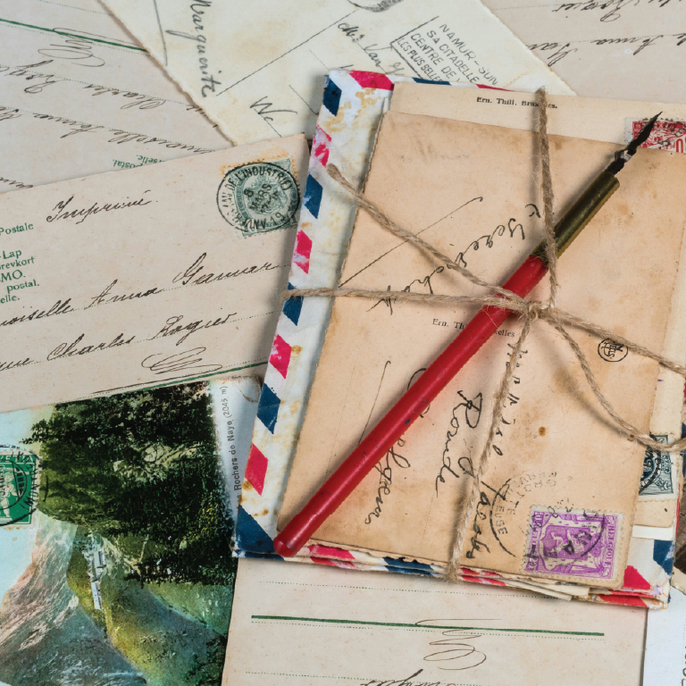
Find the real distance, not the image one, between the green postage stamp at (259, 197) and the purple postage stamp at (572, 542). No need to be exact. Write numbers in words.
thirteen centimetres
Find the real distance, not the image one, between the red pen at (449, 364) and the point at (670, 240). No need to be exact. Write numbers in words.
seven centimetres
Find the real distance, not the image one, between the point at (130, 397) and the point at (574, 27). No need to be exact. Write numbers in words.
eighteen centimetres
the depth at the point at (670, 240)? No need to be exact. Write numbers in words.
twenty-six centimetres
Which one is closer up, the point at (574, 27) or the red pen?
the red pen
